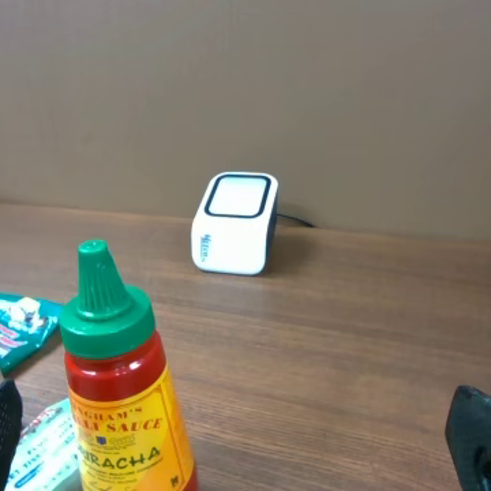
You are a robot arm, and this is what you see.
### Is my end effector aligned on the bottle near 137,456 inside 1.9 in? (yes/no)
No

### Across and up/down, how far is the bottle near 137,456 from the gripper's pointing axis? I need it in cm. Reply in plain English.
The sideways and vertical offset from the gripper's axis to the bottle near 137,456 is 4.5 cm to the left and 9.9 cm down.

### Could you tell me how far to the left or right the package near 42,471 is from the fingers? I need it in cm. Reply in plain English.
The lateral move that lines the hand up with the package near 42,471 is 11.1 cm to the left.

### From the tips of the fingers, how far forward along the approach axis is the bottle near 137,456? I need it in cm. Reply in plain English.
Depth-wise, along the approach, the bottle near 137,456 lies in front of the fingers by 7.0 cm.

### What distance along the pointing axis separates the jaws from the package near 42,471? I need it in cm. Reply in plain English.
The approach depth from the fingertips to the package near 42,471 is about 10.4 cm.

